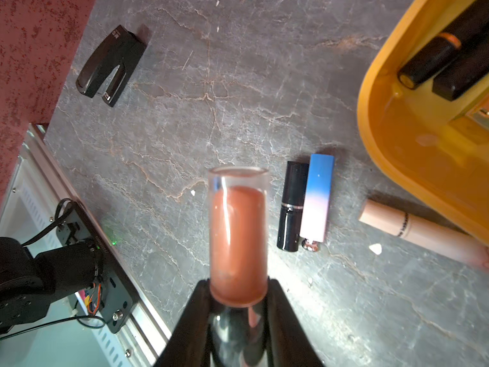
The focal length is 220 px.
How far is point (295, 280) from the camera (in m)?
0.209
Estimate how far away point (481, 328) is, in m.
0.154
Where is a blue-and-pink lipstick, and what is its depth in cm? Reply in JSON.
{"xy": [318, 198], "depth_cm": 18.3}
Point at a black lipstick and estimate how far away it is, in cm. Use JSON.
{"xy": [291, 205], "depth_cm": 19.3}
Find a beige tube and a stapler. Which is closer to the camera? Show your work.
Beige tube: pixel (415, 230), depth ≈ 15.6 cm
Stapler: pixel (109, 67), depth ≈ 29.1 cm
Compare the depths: 15.6 < 29.1
Closer to the camera: beige tube
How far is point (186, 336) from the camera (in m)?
0.064
